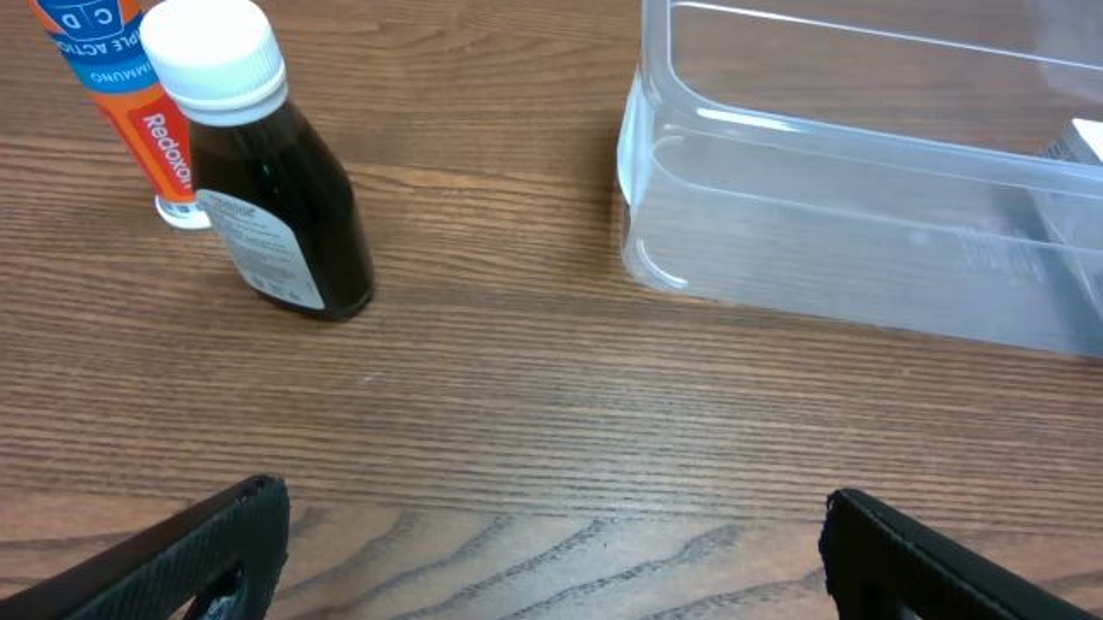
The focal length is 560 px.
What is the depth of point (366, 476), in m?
0.19
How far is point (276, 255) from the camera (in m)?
0.19
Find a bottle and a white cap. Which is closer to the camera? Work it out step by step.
Bottle: at (273, 188), depth ≈ 16.5 cm
White cap: at (209, 40), depth ≈ 13.6 cm
Comparison: 13.6 < 16.5
Answer: white cap
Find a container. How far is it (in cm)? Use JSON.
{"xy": [845, 195], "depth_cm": 19.1}
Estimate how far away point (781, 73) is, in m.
0.35
